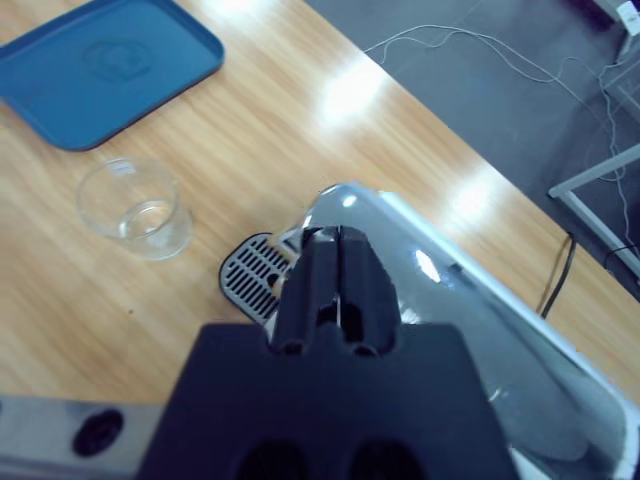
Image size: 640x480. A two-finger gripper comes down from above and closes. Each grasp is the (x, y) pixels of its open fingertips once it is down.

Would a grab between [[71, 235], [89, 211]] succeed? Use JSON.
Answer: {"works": false, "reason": "finger_hits_object"}

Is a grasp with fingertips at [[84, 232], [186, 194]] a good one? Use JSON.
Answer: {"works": true}

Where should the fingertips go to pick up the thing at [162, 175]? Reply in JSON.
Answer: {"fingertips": [[90, 243], [123, 224]]}

